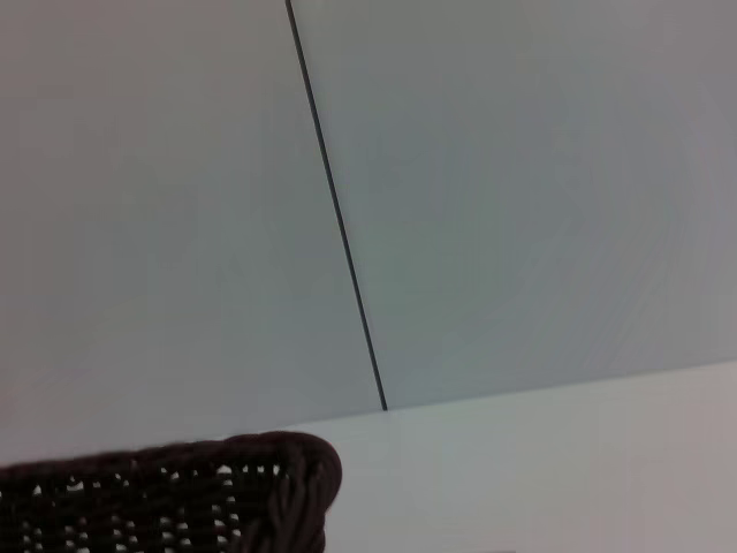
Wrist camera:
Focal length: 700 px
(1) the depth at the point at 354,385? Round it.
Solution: Somewhere near 61 centimeters.
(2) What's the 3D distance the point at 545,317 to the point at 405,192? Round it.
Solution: It's about 15 centimeters.
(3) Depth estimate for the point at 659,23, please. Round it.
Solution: 48 centimeters from the camera.
